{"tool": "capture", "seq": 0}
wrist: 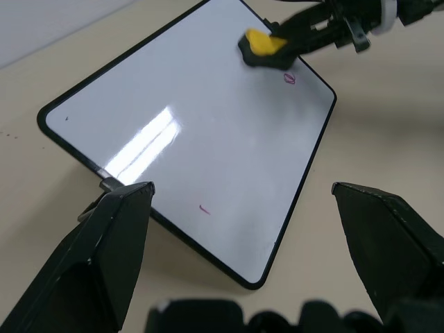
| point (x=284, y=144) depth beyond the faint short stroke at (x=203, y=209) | 6.8 centimeters |
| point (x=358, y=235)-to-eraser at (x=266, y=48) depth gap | 19.2 centimeters |
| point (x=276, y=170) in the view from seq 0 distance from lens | 25.3 centimeters |
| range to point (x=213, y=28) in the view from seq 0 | 28.3 centimeters |
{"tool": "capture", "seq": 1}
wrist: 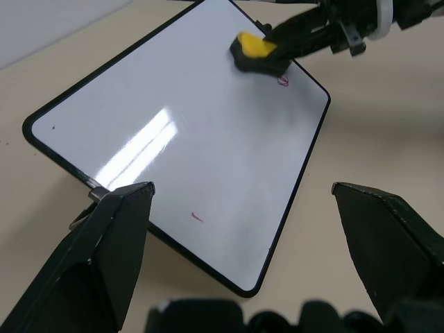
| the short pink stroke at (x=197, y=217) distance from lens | 20.0 centimeters |
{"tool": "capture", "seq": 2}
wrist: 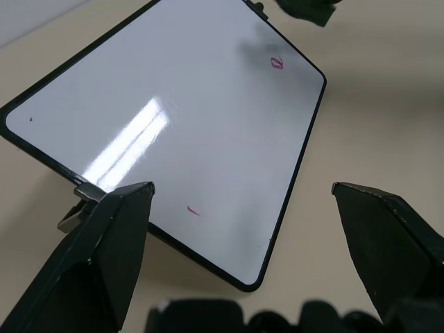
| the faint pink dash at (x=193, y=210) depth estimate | 18.9 centimeters |
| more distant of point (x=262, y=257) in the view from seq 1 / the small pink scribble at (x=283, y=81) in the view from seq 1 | The small pink scribble at (x=283, y=81) in the view from seq 1 |
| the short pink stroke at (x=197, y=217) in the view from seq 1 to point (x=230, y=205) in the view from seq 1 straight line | 3.1 centimeters |
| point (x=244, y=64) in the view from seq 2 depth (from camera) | 27.1 centimeters |
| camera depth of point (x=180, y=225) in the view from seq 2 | 18.0 centimeters |
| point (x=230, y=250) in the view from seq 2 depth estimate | 19.2 centimeters |
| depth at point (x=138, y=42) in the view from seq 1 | 22.9 centimeters |
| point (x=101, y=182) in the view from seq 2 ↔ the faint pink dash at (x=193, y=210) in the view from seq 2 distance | 6.2 centimeters |
